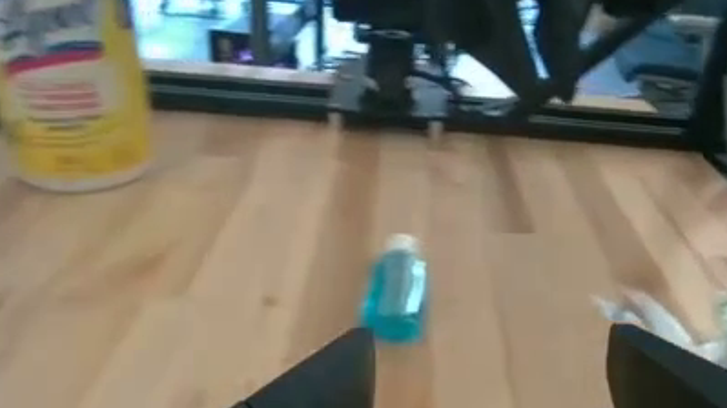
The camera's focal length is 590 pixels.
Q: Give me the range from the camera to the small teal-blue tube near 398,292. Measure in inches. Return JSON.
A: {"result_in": 14.3}
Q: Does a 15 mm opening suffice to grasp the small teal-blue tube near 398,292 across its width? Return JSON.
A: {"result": false}
